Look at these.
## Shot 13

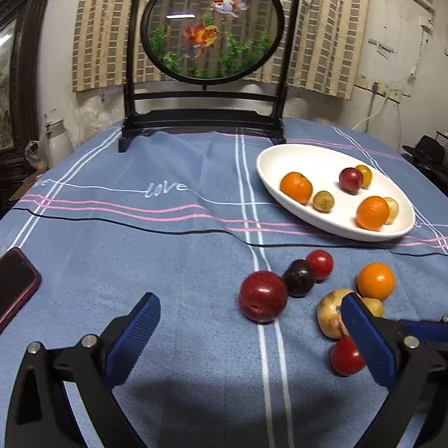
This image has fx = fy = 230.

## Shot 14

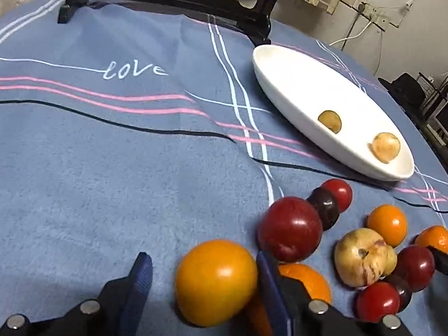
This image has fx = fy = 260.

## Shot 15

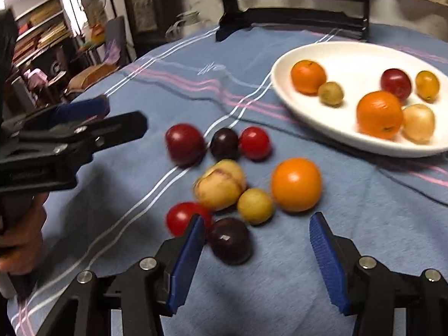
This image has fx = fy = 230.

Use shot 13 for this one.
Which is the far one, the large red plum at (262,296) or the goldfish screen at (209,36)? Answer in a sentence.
The goldfish screen is the farther one.
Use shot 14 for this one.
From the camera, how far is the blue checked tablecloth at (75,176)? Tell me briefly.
Depth: 14.5cm.
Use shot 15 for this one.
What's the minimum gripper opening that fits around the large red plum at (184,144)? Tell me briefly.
About 3.6cm.
